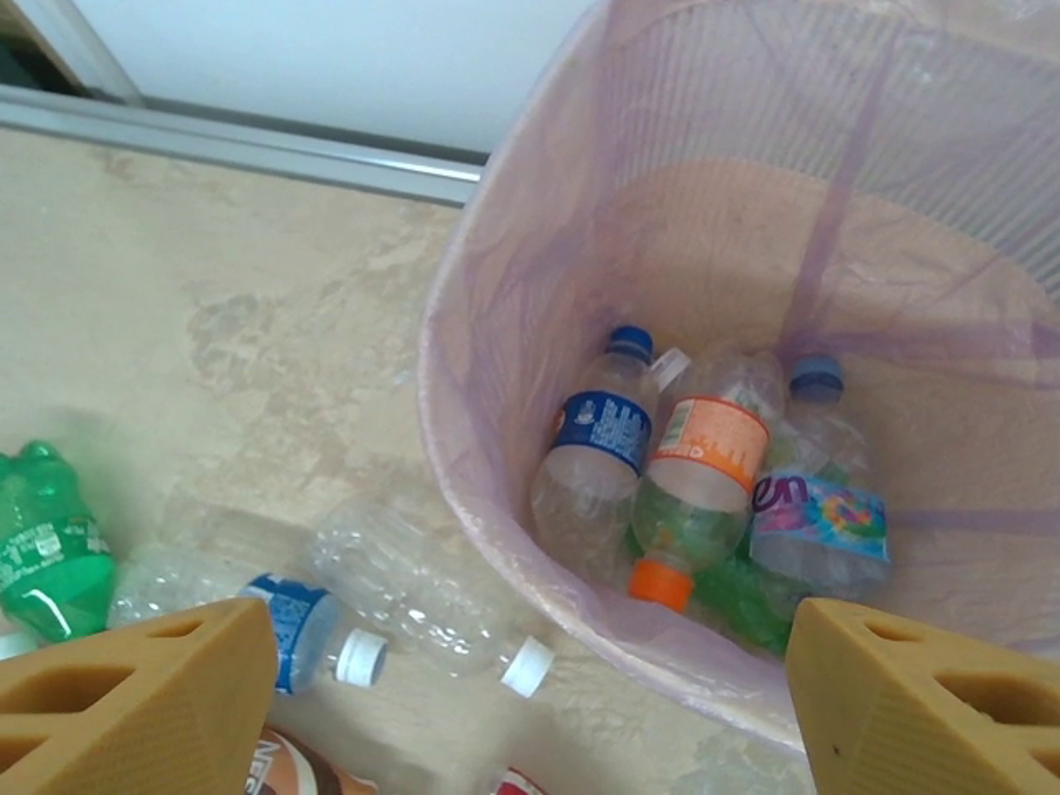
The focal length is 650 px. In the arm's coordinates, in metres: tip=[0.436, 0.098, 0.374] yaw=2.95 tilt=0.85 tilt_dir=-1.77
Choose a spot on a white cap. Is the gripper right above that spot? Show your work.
White cap: pixel (532, 663)
Spot straight below the gripper: (530, 650)
Error right in the image ≈ 0.001 m
Error up in the image ≈ -0.008 m
Image right, in the arm's axes = (cos(yaw), sin(yaw)) = (cos(2.95), sin(2.95)) = (-0.982, 0.190)
Image up, in the arm's axes = (-sin(yaw), cos(yaw)) = (-0.190, -0.982)
Move = error right × image right + error up × image up = 0.001 × (-0.982, 0.190) + (-0.008) × (-0.190, -0.982) = (0.001, 0.008) m
Target = tip + move = (0.436, 0.098) + (0.001, 0.008) = (0.437, 0.106) m
Distance to move = √(0.001² + 0.008²) = 0.008 m
Lined up (within 0.02 m)? 0.008 < 0.02, so yes
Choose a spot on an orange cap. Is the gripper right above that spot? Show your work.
Orange cap: pixel (660, 583)
Spot straight below the gripper: (530, 650)
Error right in the image ≈ 0.069 m
Error up in the image ≈ 0.033 m
Image right, in the arm's axes = (cos(yaw), sin(yaw)) = (cos(2.95), sin(2.95)) = (-0.982, 0.190)
Image up, in the arm's axes = (-sin(yaw), cos(yaw)) = (-0.190, -0.982)
Move = error right × image right + error up × image up = 0.069 × (-0.982, 0.190) + 0.033 × (-0.190, -0.982) = (-0.074, -0.019) m
Target = tip + move = (0.436, 0.098) + (-0.074, -0.019) = (0.362, 0.079) m
Distance to move = √((-0.074)² + (-0.019)²) = 0.076 m
Lined up (within 0.02 m)? 0.076 ≥ 0.02, so no
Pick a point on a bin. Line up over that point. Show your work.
Bin: pixel (792, 178)
Spot straight below the gripper: (530, 650)
Error right in the image ≈ 0.118 m
Error up in the image ≈ 0.199 m
Image right, in the arm's axes = (cos(yaw), sin(yaw)) = (cos(2.95), sin(2.95)) = (-0.982, 0.190)
Image up, in the arm's axes = (-sin(yaw), cos(yaw)) = (-0.190, -0.982)
Move = error right × image right + error up × image up = 0.118 × (-0.982, 0.190) + 0.199 × (-0.190, -0.982) = (-0.154, -0.173) m
Target = tip + move = (0.436, 0.098) + (-0.154, -0.173) = (0.282, -0.075) m
Distance to move = √((-0.154)² + (-0.173)²) = 0.232 m
Lined up before the move (within 0.02 m)? 0.232 ≥ 0.02, so no
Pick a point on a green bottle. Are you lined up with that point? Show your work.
Green bottle: pixel (57, 563)
Spot straight below the gripper: (530, 650)
Error right in the image ≈ -0.291 m
Error up in the image ≈ 0.045 m
Image right, in the arm's axes = (cos(yaw), sin(yaw)) = (cos(2.95), sin(2.95)) = (-0.982, 0.190)
Image up, in the arm's axes = (-sin(yaw), cos(yaw)) = (-0.190, -0.982)
Move = error right × image right + error up × image up = -0.291 × (-0.982, 0.190) + 0.045 × (-0.190, -0.982) = (0.277, -0.099) m
Target = tip + move = (0.436, 0.098) + (0.277, -0.099) = (0.713, -0.001) m
Distance to move = √(0.277² + (-0.099)²) = 0.294 m
Lined up (within 0.02 m)? 0.294 ≥ 0.02, so no
